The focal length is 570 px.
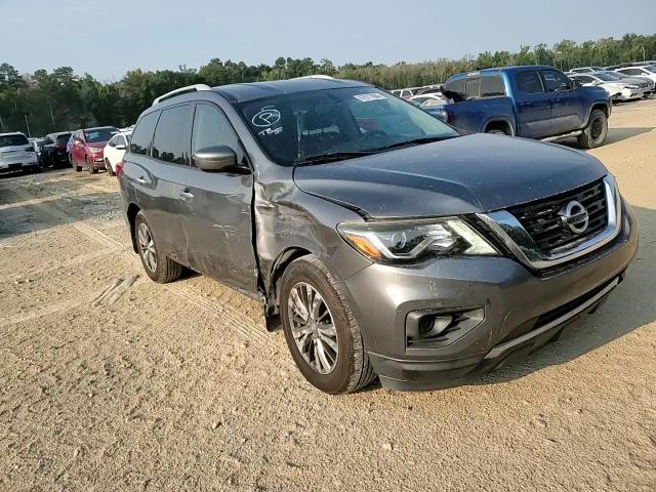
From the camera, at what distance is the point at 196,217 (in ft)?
14.0

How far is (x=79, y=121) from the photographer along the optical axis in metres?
49.7

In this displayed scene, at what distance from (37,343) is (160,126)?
2.11 m

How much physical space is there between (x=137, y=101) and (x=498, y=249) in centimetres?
5517

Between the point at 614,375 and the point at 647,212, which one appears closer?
the point at 614,375

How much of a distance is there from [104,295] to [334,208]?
3.58 m

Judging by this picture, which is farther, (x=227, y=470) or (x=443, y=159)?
(x=443, y=159)

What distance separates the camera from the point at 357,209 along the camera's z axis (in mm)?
2852

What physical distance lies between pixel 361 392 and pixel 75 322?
9.63ft

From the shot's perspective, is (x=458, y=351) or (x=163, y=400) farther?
(x=163, y=400)

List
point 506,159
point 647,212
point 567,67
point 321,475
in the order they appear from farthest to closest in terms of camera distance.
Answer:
point 567,67 → point 647,212 → point 506,159 → point 321,475

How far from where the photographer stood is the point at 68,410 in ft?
11.3

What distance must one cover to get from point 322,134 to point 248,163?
55 cm

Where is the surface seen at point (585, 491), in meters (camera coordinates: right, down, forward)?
(1.03, 0.98, 2.28)

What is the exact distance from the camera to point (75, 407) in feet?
11.4

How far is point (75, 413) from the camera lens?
11.2 ft

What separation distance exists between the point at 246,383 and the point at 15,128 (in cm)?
5030

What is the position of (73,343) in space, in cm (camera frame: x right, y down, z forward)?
(-200, 77, 446)

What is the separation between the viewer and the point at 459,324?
104 inches

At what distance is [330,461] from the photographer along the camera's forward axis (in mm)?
2682

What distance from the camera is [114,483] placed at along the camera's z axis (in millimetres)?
2725

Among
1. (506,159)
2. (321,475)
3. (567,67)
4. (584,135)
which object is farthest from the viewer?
(567,67)

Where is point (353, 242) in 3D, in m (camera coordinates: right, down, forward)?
(0.12, -0.02, 2.80)
